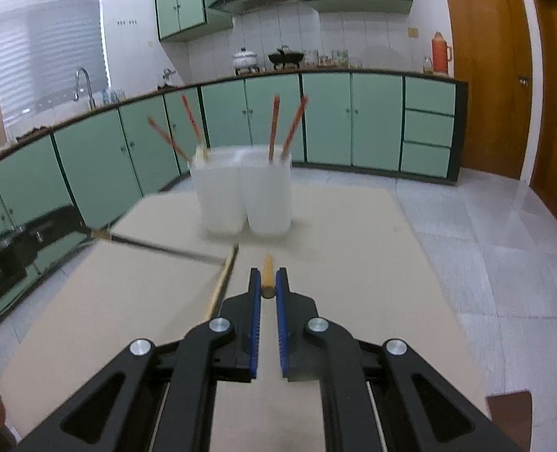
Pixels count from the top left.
Taking depth into account, the surface at 402,72 and the surface at 124,326 are 1813mm apart.
How much farther the surface at 448,83 is than the surface at 124,326 from the camera: 926mm.
In terms of distance to the camera, between the surface at 181,359 and the surface at 313,49 the larger belongs to the surface at 313,49.
The surface at 448,83 and the surface at 187,364 are 1857mm apart.
Seen from the camera, the surface at 402,72 lies at a depth of 1283mm.
